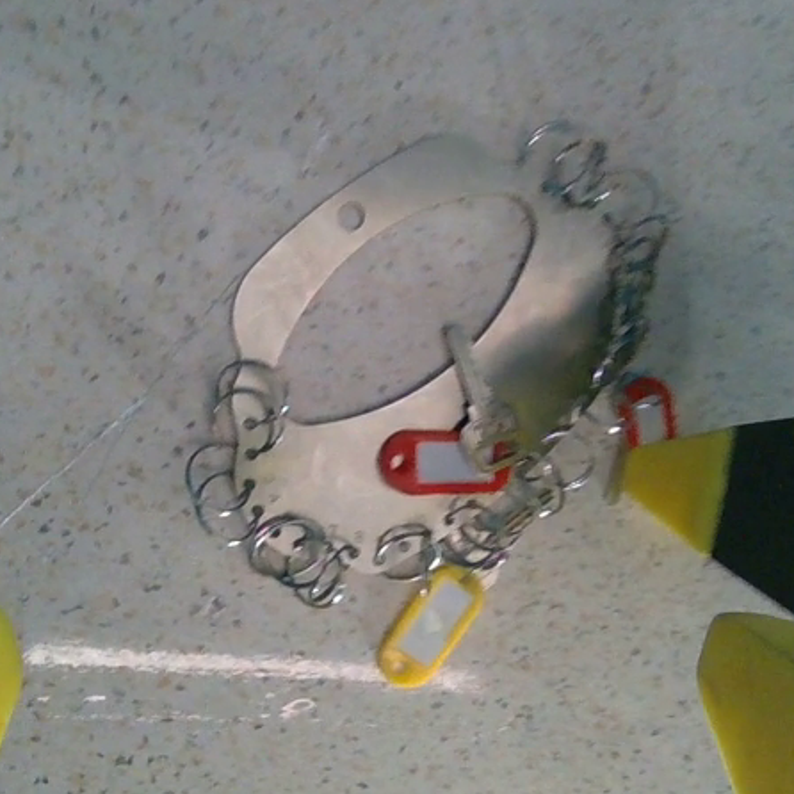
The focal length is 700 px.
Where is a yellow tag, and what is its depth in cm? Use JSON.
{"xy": [437, 618], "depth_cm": 24.9}
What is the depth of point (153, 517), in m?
0.216
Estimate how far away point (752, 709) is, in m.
0.082
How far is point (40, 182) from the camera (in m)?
0.197
